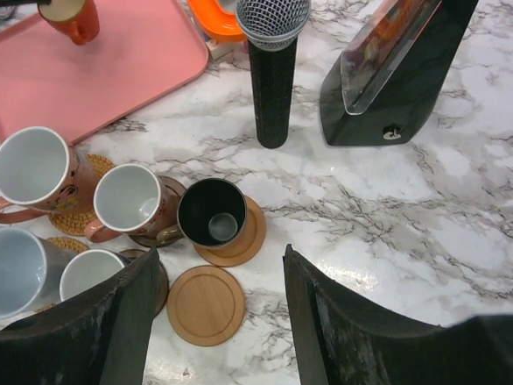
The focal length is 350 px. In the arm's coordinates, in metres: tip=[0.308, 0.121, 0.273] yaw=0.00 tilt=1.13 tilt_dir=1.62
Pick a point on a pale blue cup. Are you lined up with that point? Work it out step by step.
Pale blue cup: at (14, 267)
Where the gripper would land, going straight down: (253, 286)
Gap right in the image ≈ -0.253 m
Gap up in the image ≈ 0.020 m
Image right, in the arm's axes = (cos(yaw), sin(yaw)) = (cos(0.00), sin(0.00)) = (1.000, 0.000)
Image up, in the arm's axes = (-sin(yaw), cos(yaw)) = (0.000, 1.000)
Move = gap right × image right + gap up × image up = -0.253 × (1.000, 0.000) + 0.020 × (0.000, 1.000) = (-0.253, 0.020) m
New position = tip + move = (0.308, 0.121) + (-0.253, 0.020) = (0.055, 0.141) m
Length of the move = √((-0.253)² + 0.020²) = 0.254 m
Lined up (within 0.02 m)? 0.254 ≥ 0.02, so no
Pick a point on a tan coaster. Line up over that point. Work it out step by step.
Tan coaster: at (207, 307)
Where the gripper would land, going straight down: (253, 286)
Gap right in the image ≈ -0.053 m
Gap up in the image ≈ -0.022 m
Image right, in the arm's axes = (cos(yaw), sin(yaw)) = (cos(0.00), sin(0.00)) = (1.000, 0.000)
Image up, in the arm's axes = (-sin(yaw), cos(yaw)) = (0.000, 1.000)
Move = gap right × image right + gap up × image up = -0.053 × (1.000, 0.000) + (-0.022) × (0.000, 1.000) = (-0.053, -0.022) m
New position = tip + move = (0.308, 0.121) + (-0.053, -0.022) = (0.255, 0.099) m
Length of the move = √((-0.053)² + (-0.022)²) = 0.057 m
Lined up already (within 0.02 m)? 0.057 ≥ 0.02, so no
